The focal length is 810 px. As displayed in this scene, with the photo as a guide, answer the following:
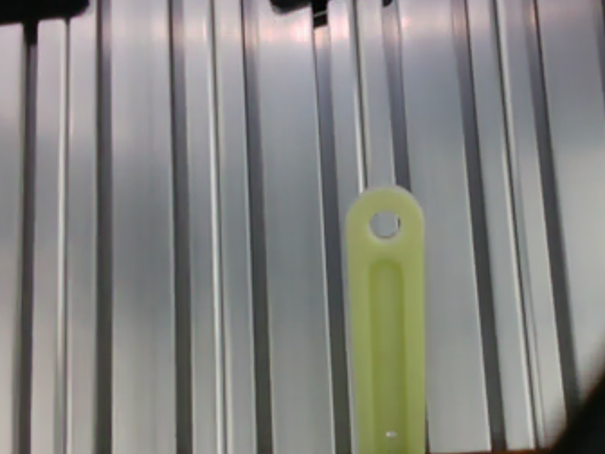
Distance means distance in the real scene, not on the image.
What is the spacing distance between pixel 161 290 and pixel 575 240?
22.0cm

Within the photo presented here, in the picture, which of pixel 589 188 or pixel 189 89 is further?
pixel 189 89

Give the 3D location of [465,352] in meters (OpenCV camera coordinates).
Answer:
(0.084, 0.065, 0.413)

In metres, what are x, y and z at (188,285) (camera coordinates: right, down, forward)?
(-0.059, 0.031, 0.434)

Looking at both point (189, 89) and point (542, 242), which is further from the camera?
point (189, 89)

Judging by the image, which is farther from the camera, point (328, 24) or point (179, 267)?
point (328, 24)

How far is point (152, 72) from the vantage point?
0.46 meters

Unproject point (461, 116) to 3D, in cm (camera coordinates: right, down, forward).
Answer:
(8.7, -6.1, 44.5)

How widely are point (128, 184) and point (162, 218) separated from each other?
0.087ft

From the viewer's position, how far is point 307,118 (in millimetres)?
451

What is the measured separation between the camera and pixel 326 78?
0.46 meters

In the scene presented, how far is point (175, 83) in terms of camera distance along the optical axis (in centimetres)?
46.4

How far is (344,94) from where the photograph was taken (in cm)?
45.3

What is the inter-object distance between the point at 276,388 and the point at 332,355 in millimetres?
33

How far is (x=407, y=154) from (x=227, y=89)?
0.344 feet

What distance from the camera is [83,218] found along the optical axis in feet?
1.47

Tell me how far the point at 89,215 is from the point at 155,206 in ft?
0.11

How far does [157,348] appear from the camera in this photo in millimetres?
427

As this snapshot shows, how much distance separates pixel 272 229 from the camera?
1.435 ft

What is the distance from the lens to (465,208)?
432 millimetres
